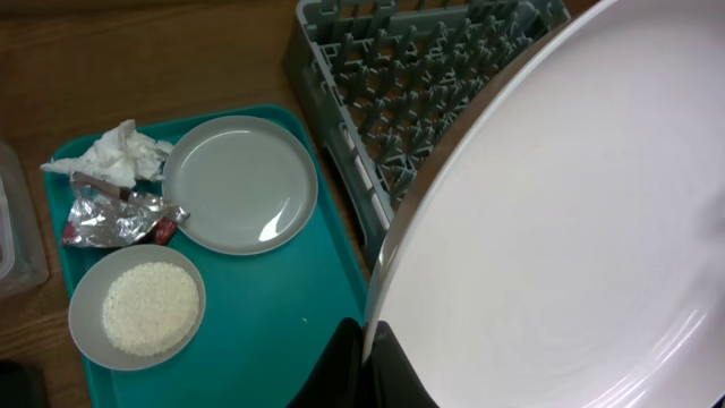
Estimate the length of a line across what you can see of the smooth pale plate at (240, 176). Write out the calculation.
Physical size ~ 18.5 cm
Edges: (209, 121), (272, 248)
Apparent size = sqrt((272 - 209)**2 + (248 - 121)**2) = 142 px
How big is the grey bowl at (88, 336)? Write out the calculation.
Physical size ~ 12.2 cm
Edges: (136, 246), (136, 370)
Apparent size = 370 - 246 = 124 px
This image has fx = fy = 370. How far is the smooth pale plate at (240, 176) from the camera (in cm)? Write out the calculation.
Depth = focal length * physical size / apparent size = 370 * 18.5 / 142 = 48.2 cm
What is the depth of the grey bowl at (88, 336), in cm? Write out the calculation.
Depth = focal length * physical size / apparent size = 370 * 12.2 / 124 = 36.4 cm
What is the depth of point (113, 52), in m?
0.489
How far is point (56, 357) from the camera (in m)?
0.369
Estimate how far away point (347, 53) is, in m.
0.571
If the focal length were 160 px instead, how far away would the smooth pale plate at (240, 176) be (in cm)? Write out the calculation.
Depth = focal length * physical size / apparent size = 160 * 18.5 / 142 = 20.8 cm
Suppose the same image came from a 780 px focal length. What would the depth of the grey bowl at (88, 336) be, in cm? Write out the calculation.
Depth = focal length * physical size / apparent size = 780 * 12.2 / 124 = 76.7 cm
